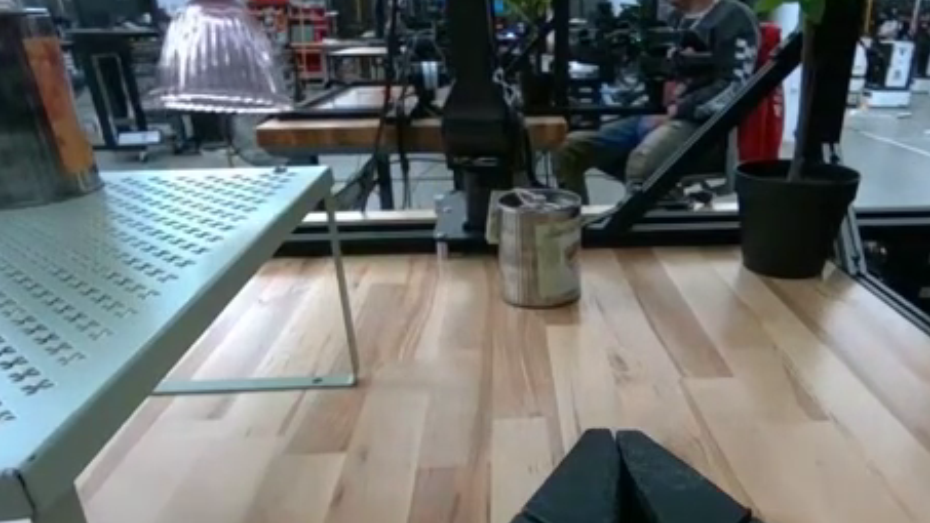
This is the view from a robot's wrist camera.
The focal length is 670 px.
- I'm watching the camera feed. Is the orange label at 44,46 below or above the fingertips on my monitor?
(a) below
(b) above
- b
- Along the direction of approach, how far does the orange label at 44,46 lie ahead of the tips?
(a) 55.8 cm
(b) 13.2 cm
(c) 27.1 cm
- c
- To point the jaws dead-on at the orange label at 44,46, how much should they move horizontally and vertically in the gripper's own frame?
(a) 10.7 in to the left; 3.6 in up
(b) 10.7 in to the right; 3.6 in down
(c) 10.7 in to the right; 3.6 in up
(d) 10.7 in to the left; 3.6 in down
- a
